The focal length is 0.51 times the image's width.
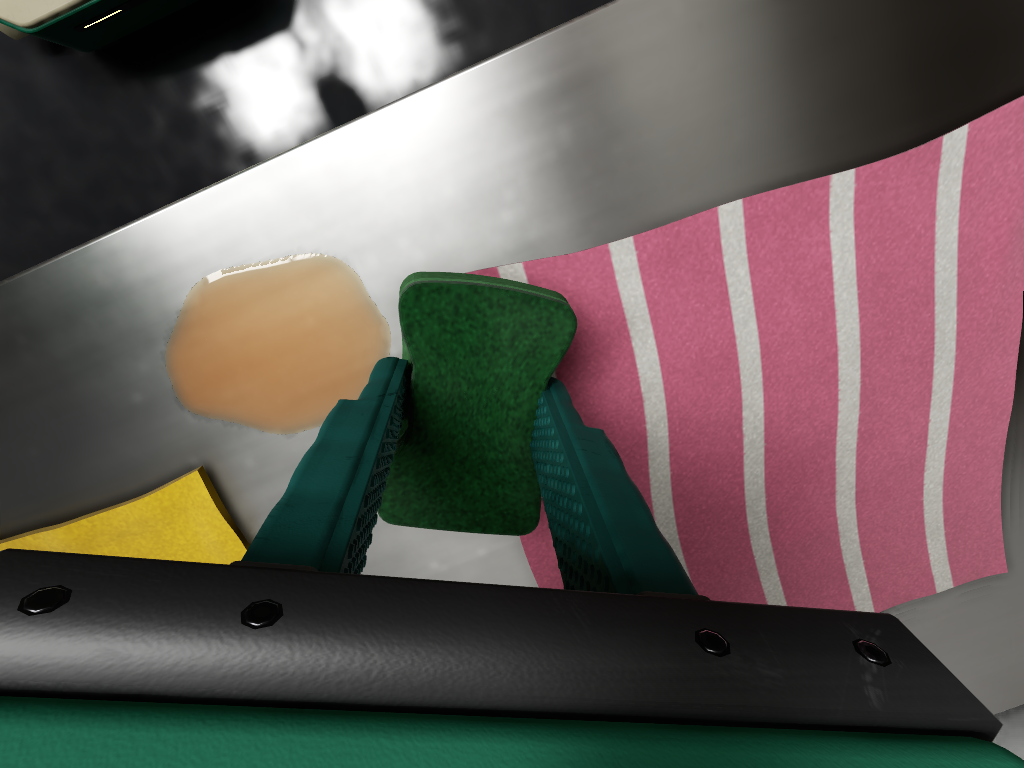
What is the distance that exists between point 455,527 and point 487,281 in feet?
0.31

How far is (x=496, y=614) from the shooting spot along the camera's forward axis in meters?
0.07

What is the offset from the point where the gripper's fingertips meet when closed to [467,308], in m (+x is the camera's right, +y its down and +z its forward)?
(0.001, -0.030, -0.025)

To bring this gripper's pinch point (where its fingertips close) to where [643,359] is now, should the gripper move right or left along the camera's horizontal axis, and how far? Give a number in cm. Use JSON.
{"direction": "right", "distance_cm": 7.9}

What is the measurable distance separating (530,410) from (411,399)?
1.66 inches

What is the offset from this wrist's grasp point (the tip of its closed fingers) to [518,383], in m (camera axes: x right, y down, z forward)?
(0.019, -0.005, -0.016)

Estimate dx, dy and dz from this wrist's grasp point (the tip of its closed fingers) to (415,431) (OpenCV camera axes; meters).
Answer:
(-0.018, 0.012, -0.015)

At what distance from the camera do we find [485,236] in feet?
0.76

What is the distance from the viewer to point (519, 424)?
0.20m

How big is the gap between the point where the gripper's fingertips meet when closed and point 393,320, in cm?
6.0

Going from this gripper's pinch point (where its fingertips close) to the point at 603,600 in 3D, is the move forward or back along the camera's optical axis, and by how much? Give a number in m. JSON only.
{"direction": "back", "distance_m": 0.130}

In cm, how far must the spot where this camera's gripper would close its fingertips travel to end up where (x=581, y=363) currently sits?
7.1

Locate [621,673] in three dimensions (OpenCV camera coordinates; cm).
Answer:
(1.3, 3.5, 6.6)

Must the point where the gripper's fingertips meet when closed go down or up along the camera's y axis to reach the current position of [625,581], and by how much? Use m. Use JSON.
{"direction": "down", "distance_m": 0.032}

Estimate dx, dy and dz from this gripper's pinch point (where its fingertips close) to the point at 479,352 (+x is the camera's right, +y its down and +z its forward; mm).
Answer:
(5, -16, -20)

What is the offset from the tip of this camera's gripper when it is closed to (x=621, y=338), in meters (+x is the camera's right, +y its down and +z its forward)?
(0.068, -0.026, 0.046)

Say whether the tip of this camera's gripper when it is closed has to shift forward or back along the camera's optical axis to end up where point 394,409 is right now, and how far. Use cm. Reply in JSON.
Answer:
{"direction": "back", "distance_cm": 4.6}

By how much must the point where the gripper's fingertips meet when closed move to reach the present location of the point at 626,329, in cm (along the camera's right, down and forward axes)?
(7.0, -3.0, 4.4)

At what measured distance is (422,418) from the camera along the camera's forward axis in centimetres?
19.2

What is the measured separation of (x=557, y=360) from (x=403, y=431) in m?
0.06
